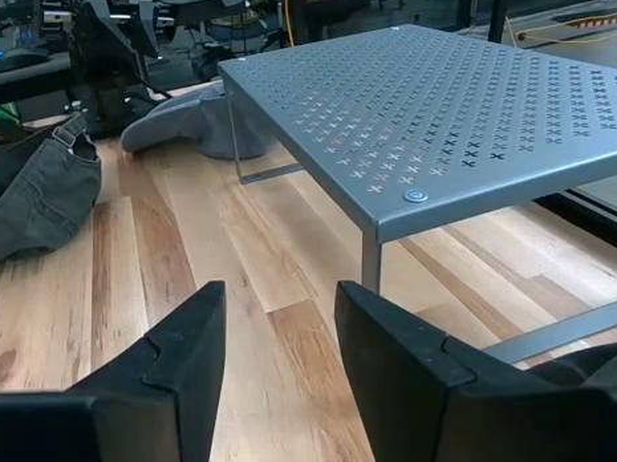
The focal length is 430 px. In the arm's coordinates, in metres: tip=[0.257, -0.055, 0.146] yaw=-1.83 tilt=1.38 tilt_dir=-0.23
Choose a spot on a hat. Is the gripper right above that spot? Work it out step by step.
Hat: at (8, 210)
Where the gripper would land: below the image
Offset right in the image ~ -0.237 m
Offset up in the image ~ 0.246 m
Image right, in the arm's axes = (cos(yaw), sin(yaw)) = (cos(-1.83), sin(-1.83)) = (-0.256, -0.967)
Image up, in the arm's axes = (-sin(yaw), cos(yaw)) = (0.967, -0.256)
Move = offset right * image right + offset up * image up = -0.237 * (-0.256, -0.967) + 0.246 * (0.967, -0.256) = (0.299, 0.166) m
Target = tip + move = (0.257, -0.055) + (0.299, 0.166) = (0.556, 0.111) m
Length of the move = sqrt(0.299**2 + 0.166**2) = 0.342 m
Lined up (within 0.02 m)? 0.342 >= 0.02, so no
